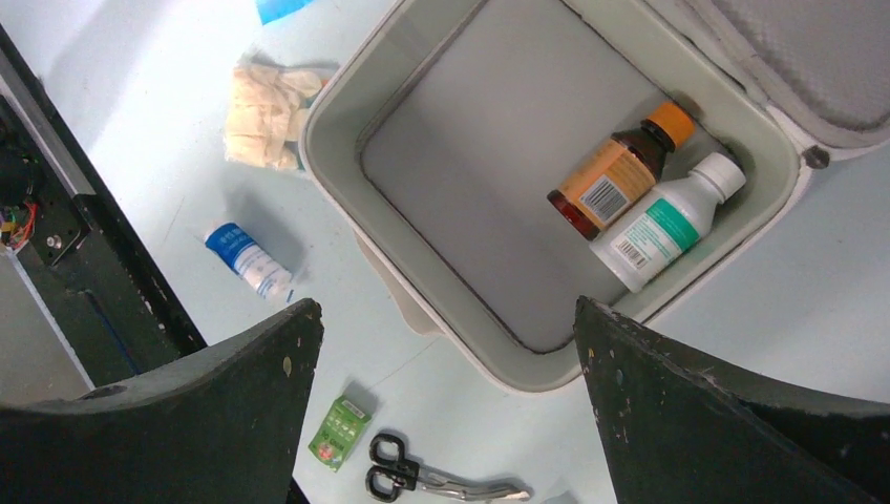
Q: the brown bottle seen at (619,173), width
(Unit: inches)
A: 1.6 inches
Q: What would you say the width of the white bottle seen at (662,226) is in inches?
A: 1.7 inches
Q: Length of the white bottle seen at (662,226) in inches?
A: 3.9 inches
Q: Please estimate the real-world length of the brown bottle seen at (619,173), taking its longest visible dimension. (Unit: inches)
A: 4.0 inches
